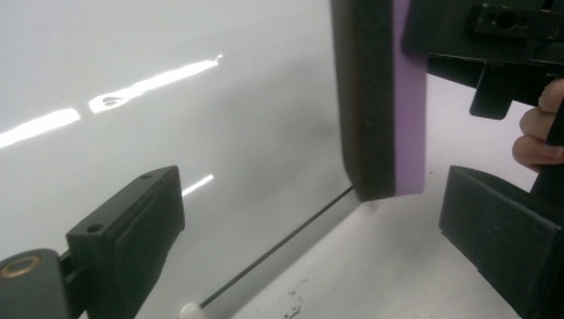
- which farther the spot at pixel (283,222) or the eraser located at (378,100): The spot at pixel (283,222).
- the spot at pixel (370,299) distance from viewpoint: 19.8 centimeters.
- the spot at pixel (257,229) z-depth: 19.3 centimeters.
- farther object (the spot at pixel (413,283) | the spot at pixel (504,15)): The spot at pixel (413,283).
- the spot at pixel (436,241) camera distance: 23.5 centimeters.
